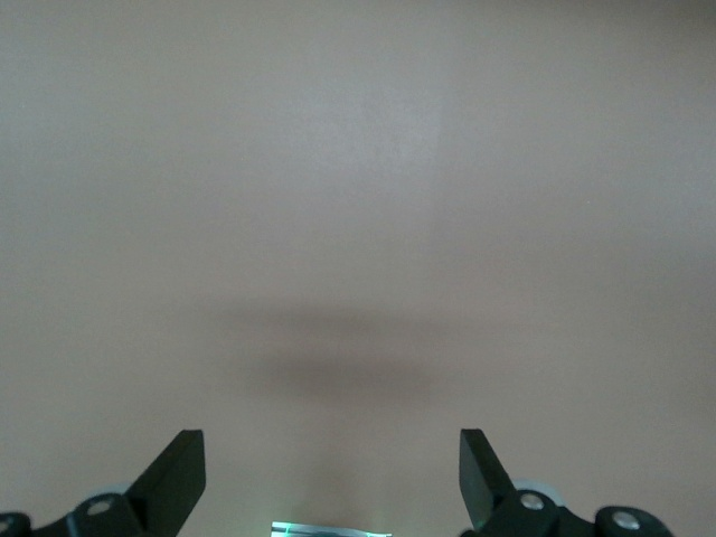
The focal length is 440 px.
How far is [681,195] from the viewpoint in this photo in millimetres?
606

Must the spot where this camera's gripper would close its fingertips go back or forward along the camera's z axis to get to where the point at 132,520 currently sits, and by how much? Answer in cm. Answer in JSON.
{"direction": "back", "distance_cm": 6.4}

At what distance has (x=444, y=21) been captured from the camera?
0.57m

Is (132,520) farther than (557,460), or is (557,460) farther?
(557,460)

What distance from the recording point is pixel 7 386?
0.64m

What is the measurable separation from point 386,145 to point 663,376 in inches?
21.16

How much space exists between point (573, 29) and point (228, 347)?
2.120ft

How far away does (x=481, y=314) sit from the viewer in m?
0.63

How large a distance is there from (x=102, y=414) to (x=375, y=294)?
1.468ft

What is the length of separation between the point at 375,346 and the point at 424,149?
28.9 centimetres

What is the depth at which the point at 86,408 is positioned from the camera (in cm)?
64.4

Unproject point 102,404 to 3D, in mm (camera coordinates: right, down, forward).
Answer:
(-387, 196, 643)

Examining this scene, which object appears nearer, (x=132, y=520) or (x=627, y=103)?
(x=132, y=520)

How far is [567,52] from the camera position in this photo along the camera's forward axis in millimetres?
575

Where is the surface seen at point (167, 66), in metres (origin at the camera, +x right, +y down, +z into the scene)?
(-0.257, -0.274, 0.570)

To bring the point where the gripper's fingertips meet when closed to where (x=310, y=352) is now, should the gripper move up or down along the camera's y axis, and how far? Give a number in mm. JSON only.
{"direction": "down", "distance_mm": 55}

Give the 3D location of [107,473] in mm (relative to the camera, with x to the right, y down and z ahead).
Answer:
(-390, 309, 661)

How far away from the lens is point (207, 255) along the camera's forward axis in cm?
61.3

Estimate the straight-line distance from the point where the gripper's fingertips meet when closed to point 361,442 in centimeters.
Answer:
53.6

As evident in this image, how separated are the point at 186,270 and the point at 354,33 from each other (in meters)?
0.40

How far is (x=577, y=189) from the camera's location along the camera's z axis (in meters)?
0.60

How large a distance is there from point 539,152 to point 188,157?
1.586ft

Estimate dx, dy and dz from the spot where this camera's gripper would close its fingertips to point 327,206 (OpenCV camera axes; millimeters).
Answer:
(-37, -156, 441)

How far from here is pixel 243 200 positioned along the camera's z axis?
602mm
